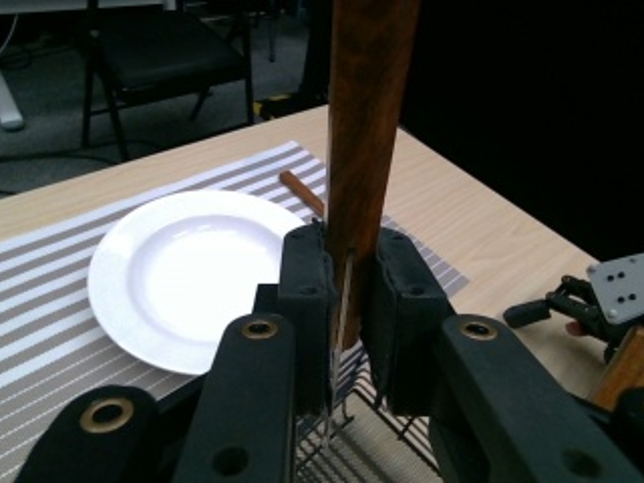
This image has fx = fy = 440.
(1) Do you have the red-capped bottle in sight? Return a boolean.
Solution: False
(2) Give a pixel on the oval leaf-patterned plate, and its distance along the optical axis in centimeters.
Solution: No oval leaf-patterned plate in view, so I can't say.
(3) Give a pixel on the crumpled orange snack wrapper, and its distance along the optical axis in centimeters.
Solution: I can't spot any crumpled orange snack wrapper.
